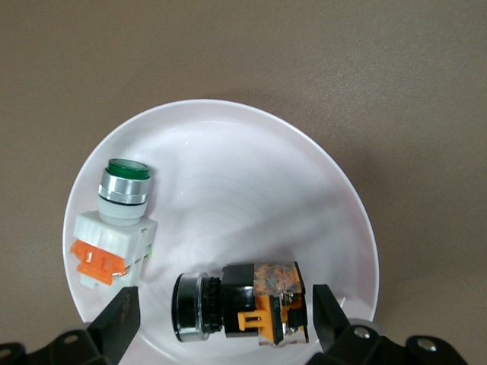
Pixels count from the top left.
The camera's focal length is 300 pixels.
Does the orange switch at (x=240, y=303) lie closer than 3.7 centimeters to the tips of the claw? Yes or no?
yes

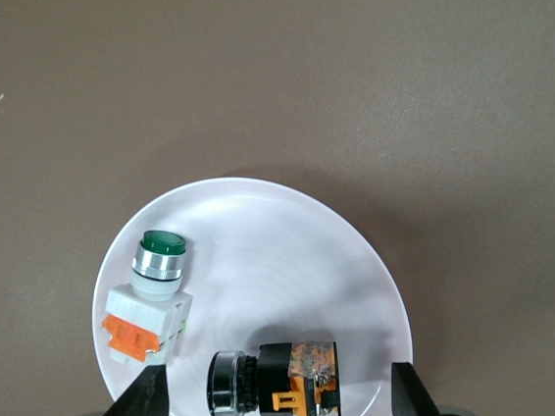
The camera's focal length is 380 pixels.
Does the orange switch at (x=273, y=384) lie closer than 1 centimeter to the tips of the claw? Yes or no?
no

